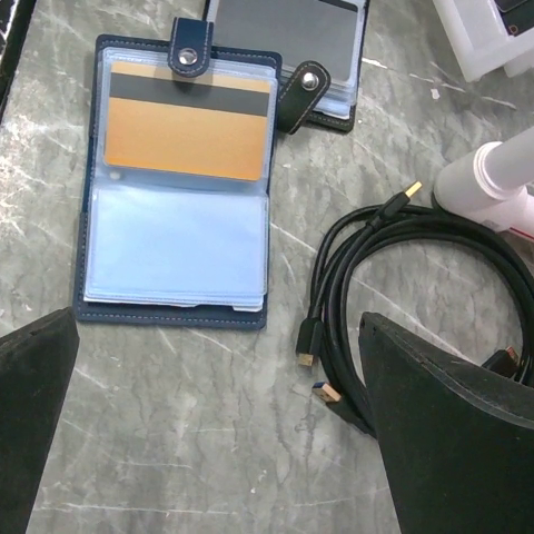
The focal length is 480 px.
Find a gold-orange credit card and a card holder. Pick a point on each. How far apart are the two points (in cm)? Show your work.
Gold-orange credit card: at (187, 125), depth ~ 26.1 cm
Card holder: at (174, 228), depth ~ 26.0 cm
Gap in the image plane ~ 5.7 cm
Depth gap = 26.1 - 26.0 = 0.1 cm
Straight-line distance = sqrt(gap in the image plane**2 + depth gap**2) = sqrt(5.7**2 + 0.1**2) = 5.7 cm
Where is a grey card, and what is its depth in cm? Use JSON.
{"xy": [302, 28], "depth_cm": 29.0}
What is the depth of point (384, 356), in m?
0.124
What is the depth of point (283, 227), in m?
0.286
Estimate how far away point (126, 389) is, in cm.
25.6
